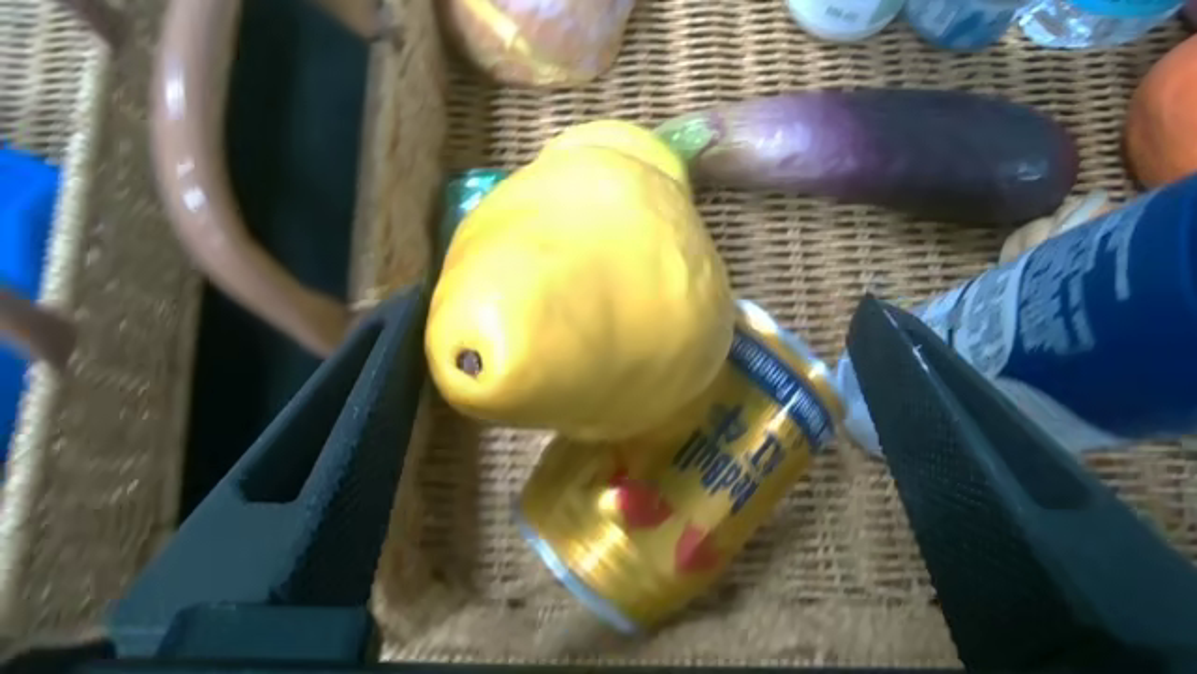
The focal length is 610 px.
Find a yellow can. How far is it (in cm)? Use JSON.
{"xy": [683, 489], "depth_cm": 16.3}
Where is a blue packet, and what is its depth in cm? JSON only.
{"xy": [1067, 321], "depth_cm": 11.8}
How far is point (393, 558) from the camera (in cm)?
18.9
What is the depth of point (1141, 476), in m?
0.23
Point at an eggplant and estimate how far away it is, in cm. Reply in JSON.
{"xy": [879, 152], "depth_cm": 21.6}
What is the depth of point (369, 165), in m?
0.19
